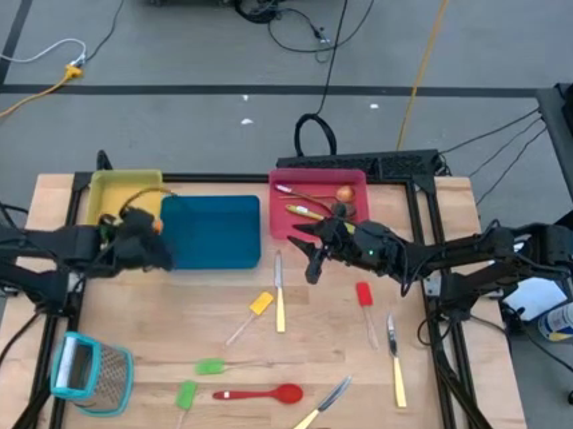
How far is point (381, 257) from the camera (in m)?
0.820
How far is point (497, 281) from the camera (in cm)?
79.1
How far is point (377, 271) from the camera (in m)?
0.867
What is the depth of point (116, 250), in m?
0.754
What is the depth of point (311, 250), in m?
0.893
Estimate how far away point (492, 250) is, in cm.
70.2
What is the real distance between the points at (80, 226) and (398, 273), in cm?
59.6
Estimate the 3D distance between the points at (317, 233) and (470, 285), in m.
0.325
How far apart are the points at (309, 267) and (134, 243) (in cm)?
34.6
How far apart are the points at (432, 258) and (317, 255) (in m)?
0.223
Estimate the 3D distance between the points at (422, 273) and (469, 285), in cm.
12.3
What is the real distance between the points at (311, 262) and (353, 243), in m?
0.094
